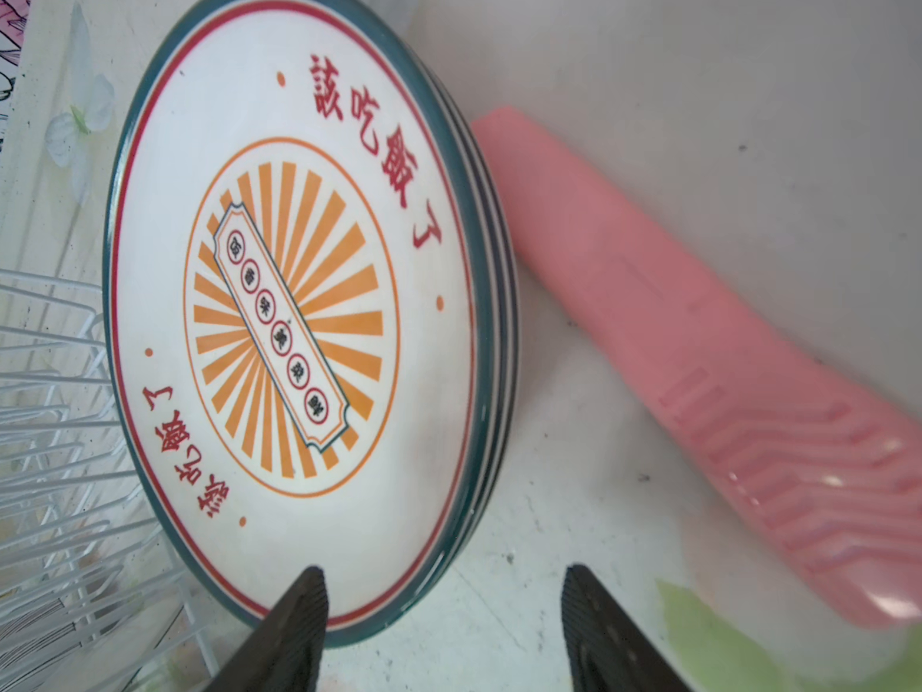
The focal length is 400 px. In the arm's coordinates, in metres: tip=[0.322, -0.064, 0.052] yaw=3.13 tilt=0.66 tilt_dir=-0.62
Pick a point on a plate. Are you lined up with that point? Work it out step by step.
Plate: pixel (312, 305)
Spot straight below the gripper: (453, 574)
Offset right in the picture ~ -0.067 m
Offset up in the picture ~ 0.063 m
Picture right, in the arm's axes = (cos(yaw), sin(yaw)) = (cos(3.13), sin(3.13)) = (-1.000, 0.012)
Picture up, in the arm's axes = (-sin(yaw), cos(yaw)) = (-0.012, -1.000)
Move = offset right * picture right + offset up * picture up = -0.067 * (-1.000, 0.012) + 0.063 * (-0.012, -1.000) = (0.066, -0.064) m
Goal = tip + move = (0.322, -0.064) + (0.066, -0.064) = (0.388, -0.128) m
Length of the move = sqrt(0.066**2 + (-0.064)**2) = 0.092 m
Lined up (within 0.02 m)? 0.092 >= 0.02, so no
